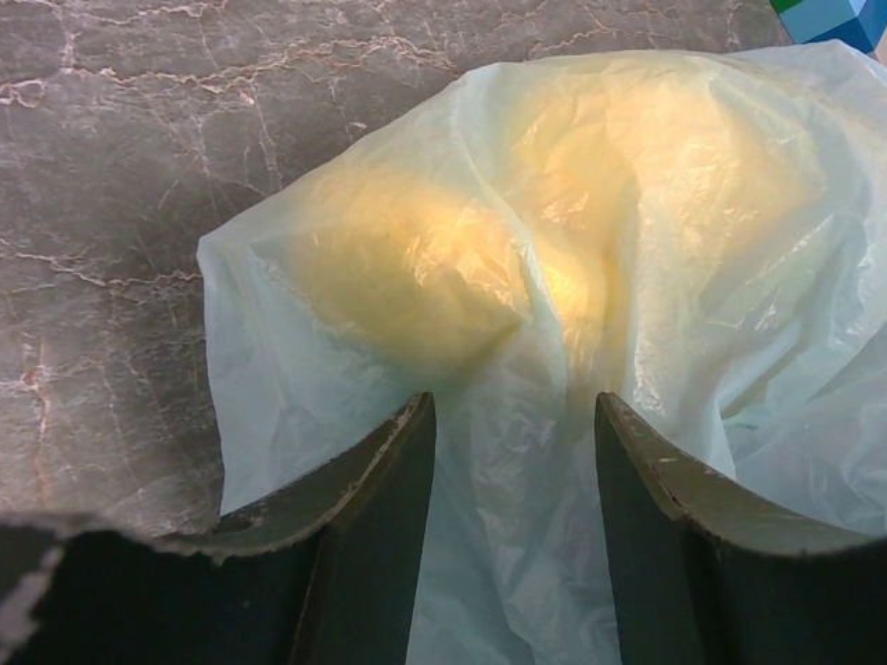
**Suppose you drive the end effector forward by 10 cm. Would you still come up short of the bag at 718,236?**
No

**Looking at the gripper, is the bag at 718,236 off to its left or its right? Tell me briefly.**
Right, that's it.

